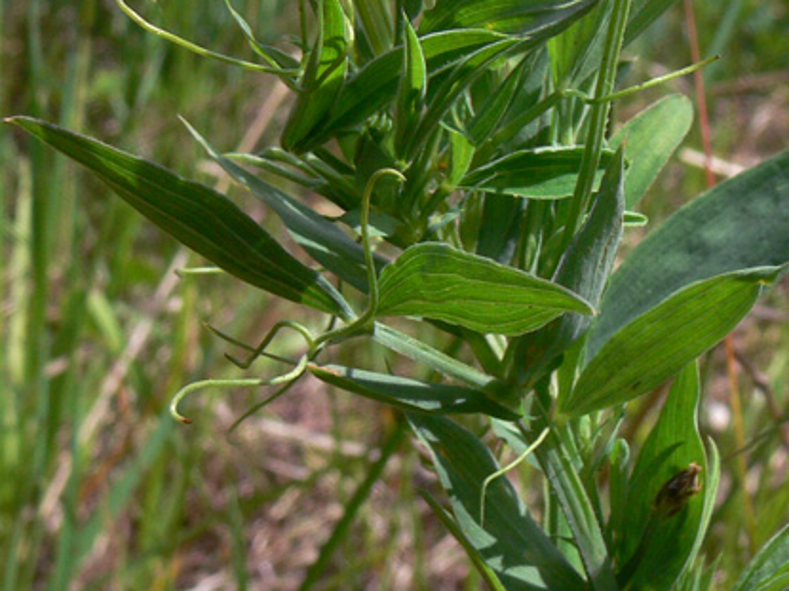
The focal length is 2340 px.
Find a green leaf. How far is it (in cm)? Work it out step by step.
Pixel: (192, 217)
Edge pixels: (10, 118), (345, 308)
Apparent span = √((345 - 10)² + (308 - 118)²) = 385 px
Physical span ≈ 4.8 cm
Depth = focal length × physical span / apparent span = 2340 × 4.8 / 385 = 29.2 cm
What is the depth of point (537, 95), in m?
0.309
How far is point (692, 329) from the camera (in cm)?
29.5
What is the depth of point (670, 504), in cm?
30.9
